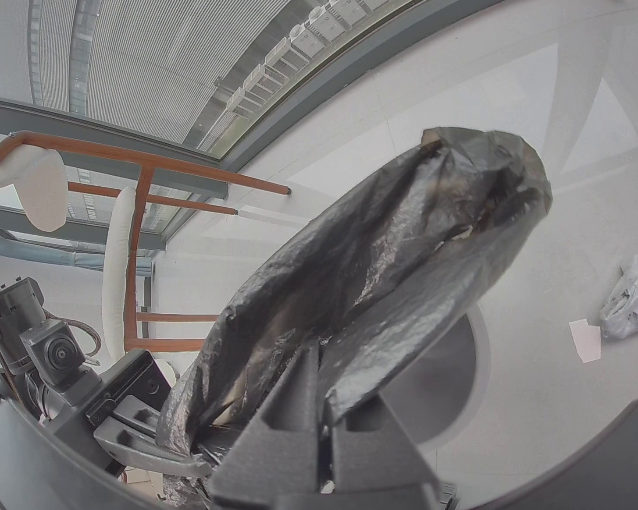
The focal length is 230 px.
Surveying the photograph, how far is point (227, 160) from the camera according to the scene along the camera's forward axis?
872 millimetres

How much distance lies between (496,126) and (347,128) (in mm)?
344

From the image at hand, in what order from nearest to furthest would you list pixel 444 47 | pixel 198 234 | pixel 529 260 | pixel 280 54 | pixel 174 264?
pixel 529 260 < pixel 444 47 < pixel 280 54 < pixel 198 234 < pixel 174 264

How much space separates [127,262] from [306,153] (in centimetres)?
51.8

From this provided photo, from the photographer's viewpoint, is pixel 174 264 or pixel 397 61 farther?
pixel 174 264

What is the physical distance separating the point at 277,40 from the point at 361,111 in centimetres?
32.6

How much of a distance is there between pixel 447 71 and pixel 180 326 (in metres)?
1.733

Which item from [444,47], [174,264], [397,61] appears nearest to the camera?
[444,47]

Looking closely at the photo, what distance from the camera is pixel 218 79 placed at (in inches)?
21.18

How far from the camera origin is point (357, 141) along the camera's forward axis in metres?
0.495

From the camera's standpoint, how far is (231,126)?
72.8 cm

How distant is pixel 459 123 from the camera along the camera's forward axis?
0.337m

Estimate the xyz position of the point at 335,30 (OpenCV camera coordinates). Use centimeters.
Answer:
(4.1, -57.6, 41.9)

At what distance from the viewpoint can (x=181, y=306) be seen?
140.3cm

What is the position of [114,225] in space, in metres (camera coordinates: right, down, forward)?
(-0.396, -0.044, 0.347)

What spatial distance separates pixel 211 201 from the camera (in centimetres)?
108.1

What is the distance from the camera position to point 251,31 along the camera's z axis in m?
0.401

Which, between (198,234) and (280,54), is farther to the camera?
(198,234)

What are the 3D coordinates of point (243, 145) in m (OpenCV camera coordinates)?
(-0.291, -0.409, 0.774)

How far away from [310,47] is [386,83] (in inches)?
10.01

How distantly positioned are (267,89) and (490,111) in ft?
2.068

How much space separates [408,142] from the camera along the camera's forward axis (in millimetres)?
415

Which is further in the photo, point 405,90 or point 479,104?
point 405,90
